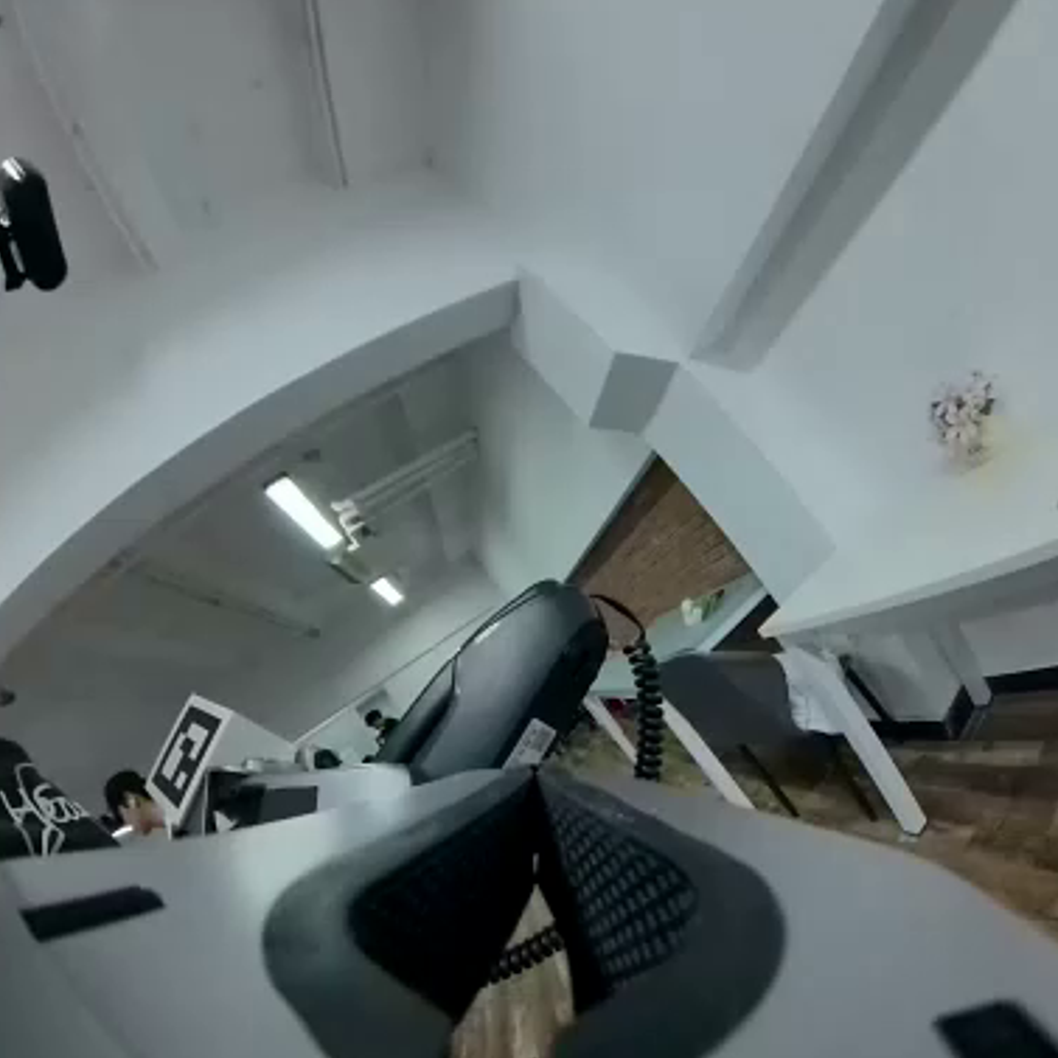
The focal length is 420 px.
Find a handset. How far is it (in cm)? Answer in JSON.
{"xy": [503, 674], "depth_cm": 17.1}
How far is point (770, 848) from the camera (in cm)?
6.3
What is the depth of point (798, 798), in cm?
126.7
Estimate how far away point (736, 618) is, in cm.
147.1
